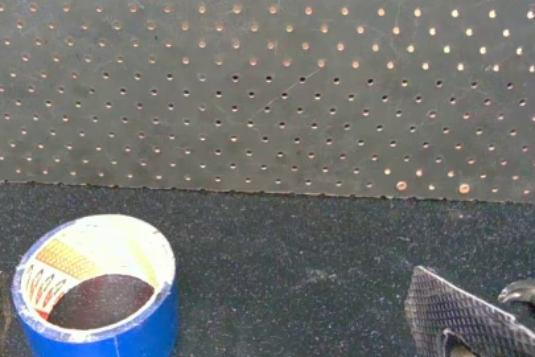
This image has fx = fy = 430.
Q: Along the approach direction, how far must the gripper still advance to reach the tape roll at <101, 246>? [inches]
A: 5.7
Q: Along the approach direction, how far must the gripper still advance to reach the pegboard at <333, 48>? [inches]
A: 9.4
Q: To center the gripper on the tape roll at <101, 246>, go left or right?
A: left
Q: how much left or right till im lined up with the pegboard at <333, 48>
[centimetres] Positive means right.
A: +8.6
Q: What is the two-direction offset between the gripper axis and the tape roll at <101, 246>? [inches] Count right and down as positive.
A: [-2.9, +4.8]
